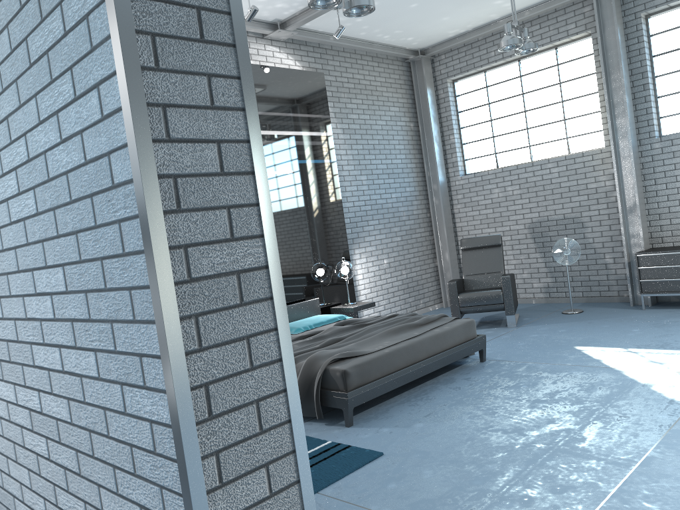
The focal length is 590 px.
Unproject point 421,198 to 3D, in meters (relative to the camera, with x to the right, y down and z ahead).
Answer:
(1.27, -0.89, 9.20)

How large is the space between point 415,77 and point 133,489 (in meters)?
8.60

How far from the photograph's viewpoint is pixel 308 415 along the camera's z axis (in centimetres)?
455

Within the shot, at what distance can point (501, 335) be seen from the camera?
6701 millimetres

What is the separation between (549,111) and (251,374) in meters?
7.90

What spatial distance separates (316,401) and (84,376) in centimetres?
311

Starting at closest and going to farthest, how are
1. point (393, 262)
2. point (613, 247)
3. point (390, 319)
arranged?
point (390, 319)
point (613, 247)
point (393, 262)

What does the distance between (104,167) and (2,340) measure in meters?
1.05

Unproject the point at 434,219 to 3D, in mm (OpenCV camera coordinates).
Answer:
(1481, -556, 9217)

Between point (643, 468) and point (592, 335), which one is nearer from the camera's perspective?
point (643, 468)

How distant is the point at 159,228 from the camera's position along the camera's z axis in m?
1.16

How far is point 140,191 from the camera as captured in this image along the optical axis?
1.15 meters

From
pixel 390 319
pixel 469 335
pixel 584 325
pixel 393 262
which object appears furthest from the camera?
pixel 393 262

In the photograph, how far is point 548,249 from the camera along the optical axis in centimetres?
826

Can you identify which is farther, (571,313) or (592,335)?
(571,313)

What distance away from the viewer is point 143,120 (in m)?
1.15

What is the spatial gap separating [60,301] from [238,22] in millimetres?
847

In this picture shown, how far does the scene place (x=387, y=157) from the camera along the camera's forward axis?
869cm

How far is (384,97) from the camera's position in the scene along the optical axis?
875cm

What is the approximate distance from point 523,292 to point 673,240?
2.12 meters

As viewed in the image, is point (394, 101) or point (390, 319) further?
point (394, 101)

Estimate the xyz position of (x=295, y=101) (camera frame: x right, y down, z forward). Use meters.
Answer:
(-0.55, -1.89, 7.28)

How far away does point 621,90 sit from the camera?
280 inches
